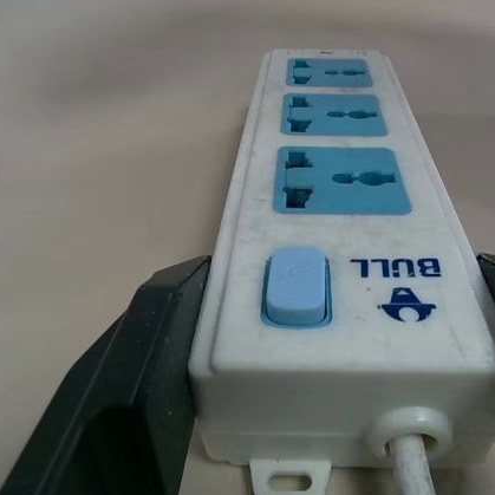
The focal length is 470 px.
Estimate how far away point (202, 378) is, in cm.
7.7
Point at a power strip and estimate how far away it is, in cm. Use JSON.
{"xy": [350, 330], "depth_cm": 8.3}
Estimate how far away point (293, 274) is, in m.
0.089
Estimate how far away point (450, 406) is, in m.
0.081
